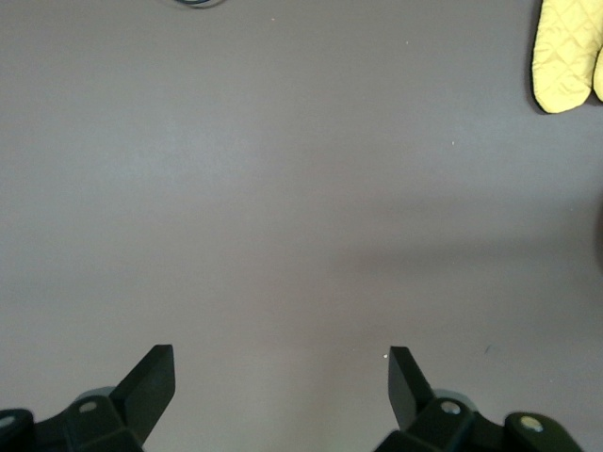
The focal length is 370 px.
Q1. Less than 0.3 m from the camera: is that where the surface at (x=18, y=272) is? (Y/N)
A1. N

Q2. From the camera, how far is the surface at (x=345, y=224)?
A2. 0.629 m.

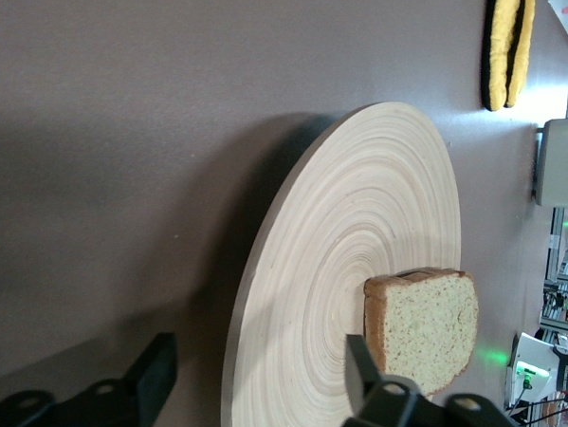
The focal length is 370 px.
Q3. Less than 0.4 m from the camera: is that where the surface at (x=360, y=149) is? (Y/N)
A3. Y

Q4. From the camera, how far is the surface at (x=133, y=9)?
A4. 0.151 m.

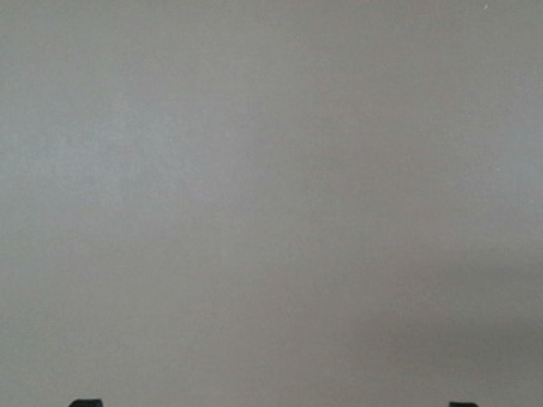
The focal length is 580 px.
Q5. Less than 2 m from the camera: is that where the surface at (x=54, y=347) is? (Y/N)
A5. Y

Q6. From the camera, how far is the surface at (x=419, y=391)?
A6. 0.625 m.

